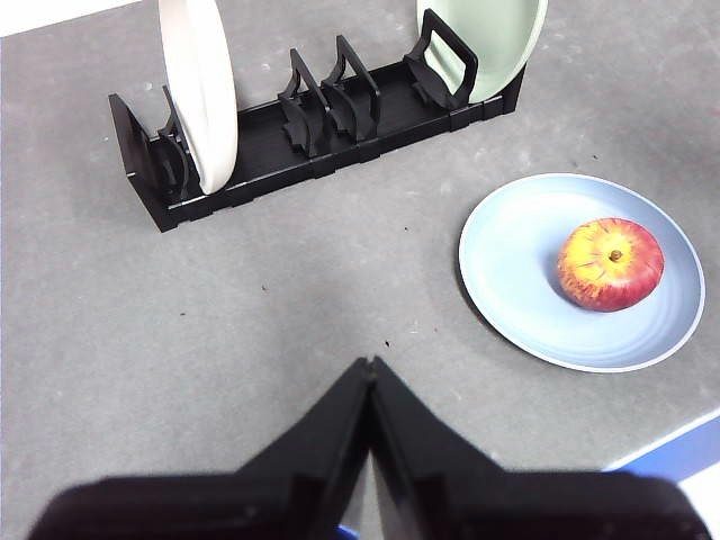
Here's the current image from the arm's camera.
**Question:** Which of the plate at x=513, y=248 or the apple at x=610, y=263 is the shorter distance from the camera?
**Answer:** The apple.

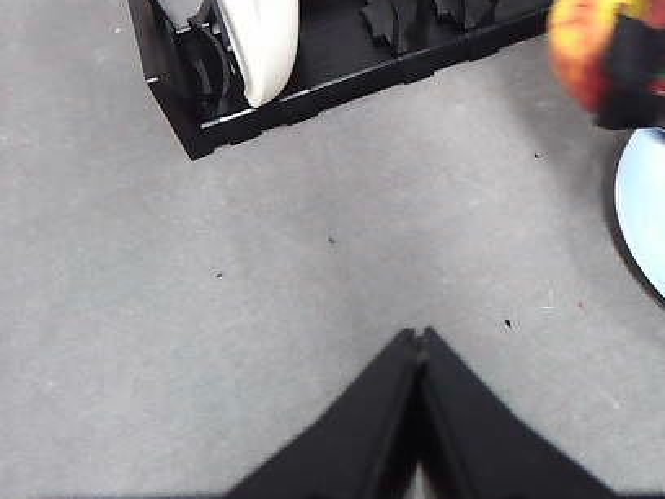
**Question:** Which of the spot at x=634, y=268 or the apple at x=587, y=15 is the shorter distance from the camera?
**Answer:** The apple at x=587, y=15.

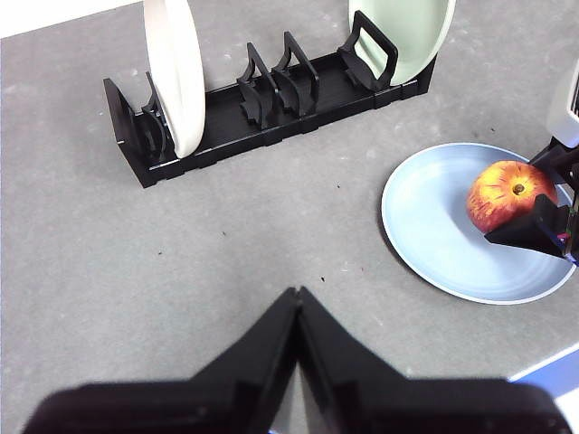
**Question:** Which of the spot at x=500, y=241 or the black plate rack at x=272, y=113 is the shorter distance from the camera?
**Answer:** The spot at x=500, y=241.

